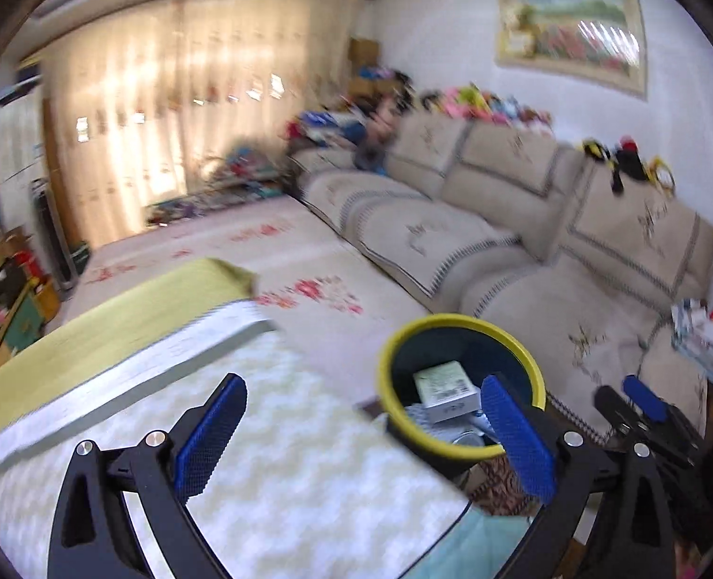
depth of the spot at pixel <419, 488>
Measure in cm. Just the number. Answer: 19.1
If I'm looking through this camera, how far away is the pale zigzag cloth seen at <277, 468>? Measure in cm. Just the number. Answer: 20.1
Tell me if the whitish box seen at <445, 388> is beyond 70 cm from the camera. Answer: No.
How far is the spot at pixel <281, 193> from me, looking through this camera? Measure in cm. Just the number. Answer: 238.4
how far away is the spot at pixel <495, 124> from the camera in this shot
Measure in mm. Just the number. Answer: 1341
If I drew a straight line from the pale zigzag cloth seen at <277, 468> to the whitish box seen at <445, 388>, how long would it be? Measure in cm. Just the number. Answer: 27.6
